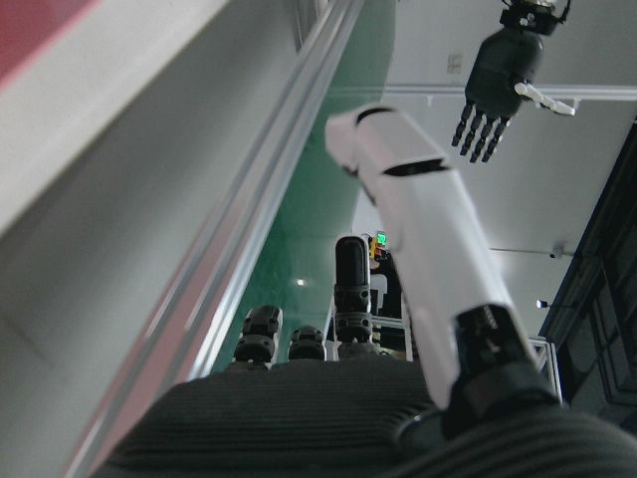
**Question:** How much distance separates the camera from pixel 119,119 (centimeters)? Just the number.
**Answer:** 46.6

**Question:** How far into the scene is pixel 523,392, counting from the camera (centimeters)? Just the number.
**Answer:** 7.8

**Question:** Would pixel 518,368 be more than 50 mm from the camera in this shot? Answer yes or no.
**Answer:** yes

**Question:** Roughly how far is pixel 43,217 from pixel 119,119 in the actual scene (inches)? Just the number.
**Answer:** 5.4

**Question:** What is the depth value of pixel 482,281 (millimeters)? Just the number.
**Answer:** 93

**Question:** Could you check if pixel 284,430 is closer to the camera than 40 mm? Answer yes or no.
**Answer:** no

